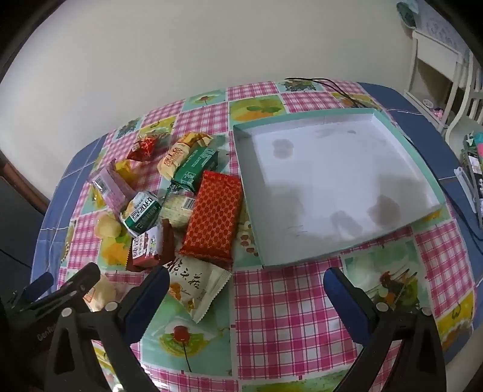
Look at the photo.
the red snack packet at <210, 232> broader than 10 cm no
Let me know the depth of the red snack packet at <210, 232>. It's roughly 21.1 cm from the lens.
